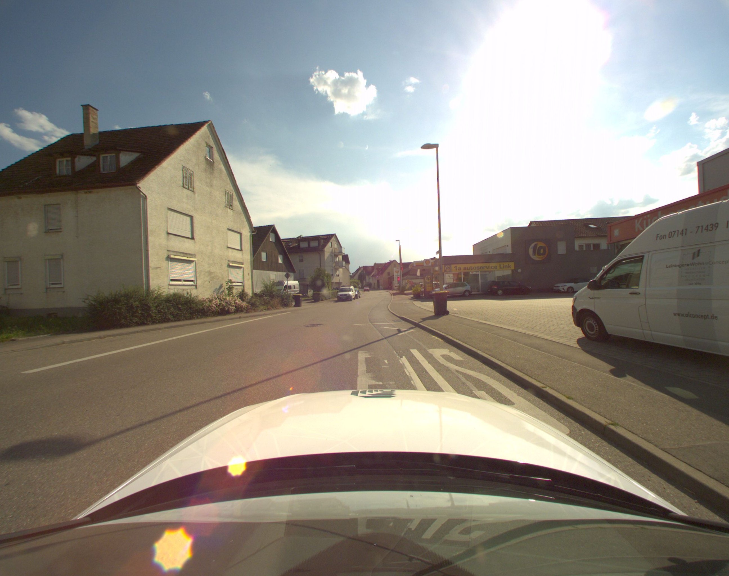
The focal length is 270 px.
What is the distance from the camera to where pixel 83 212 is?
536 inches

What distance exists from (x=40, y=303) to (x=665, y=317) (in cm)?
2352

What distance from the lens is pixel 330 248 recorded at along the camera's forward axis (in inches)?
2123

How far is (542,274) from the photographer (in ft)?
93.9

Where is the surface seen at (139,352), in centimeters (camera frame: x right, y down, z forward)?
(-589, 168, 698)

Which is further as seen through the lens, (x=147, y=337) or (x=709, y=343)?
(x=147, y=337)

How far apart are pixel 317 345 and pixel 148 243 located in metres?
12.2

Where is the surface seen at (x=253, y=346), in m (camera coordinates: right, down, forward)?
(-3.14, 1.59, 7.36)

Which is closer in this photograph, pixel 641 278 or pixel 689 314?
pixel 689 314

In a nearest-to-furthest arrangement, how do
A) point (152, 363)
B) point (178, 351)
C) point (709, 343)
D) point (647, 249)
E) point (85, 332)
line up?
point (709, 343)
point (647, 249)
point (152, 363)
point (178, 351)
point (85, 332)

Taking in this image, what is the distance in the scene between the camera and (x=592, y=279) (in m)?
5.67

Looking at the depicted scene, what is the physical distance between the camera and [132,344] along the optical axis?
8193 mm

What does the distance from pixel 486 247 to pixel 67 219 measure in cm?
3837

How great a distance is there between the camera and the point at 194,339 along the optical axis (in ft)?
28.7

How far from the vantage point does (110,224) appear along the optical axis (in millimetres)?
13466

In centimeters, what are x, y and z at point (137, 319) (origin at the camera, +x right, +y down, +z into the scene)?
(-997, 142, 1174)

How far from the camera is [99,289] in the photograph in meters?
13.5

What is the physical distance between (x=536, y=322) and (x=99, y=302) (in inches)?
762

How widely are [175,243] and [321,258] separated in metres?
36.6

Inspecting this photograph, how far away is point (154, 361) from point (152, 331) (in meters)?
6.16

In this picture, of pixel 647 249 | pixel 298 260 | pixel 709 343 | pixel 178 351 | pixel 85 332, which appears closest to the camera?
pixel 709 343

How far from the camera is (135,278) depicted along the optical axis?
1329 centimetres

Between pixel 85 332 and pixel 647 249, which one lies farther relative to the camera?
pixel 85 332
